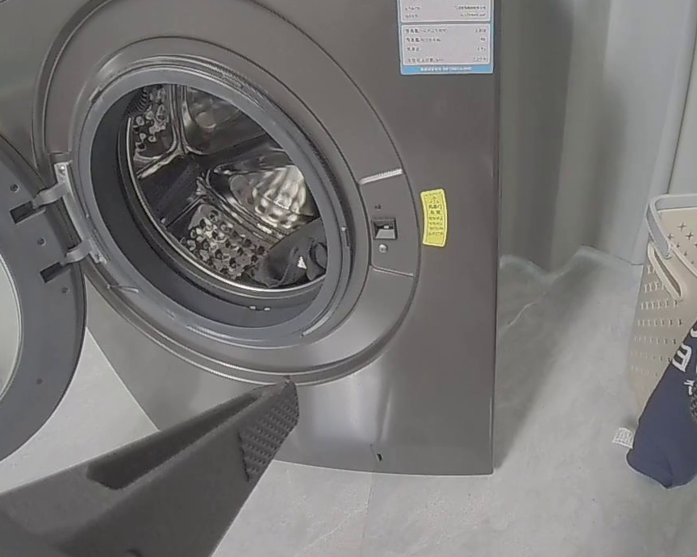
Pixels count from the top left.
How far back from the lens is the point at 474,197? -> ~31.9 centimeters
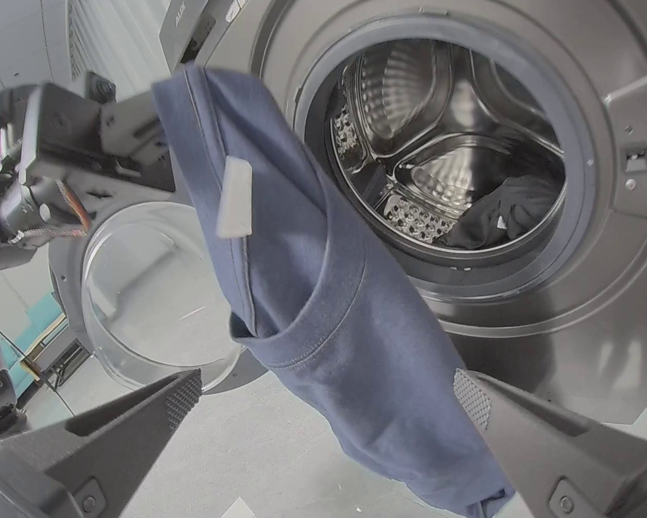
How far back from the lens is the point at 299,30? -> ~20.8 centimeters
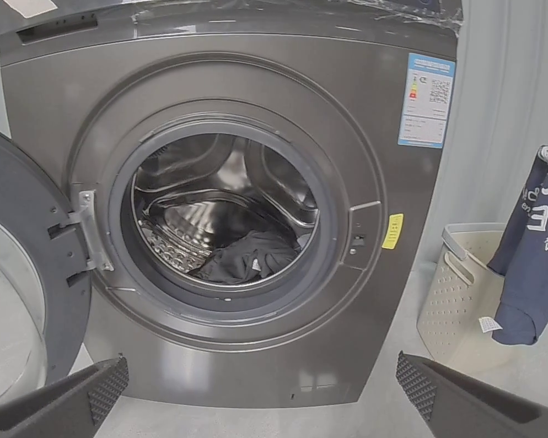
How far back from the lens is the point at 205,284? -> ~50.8 centimeters
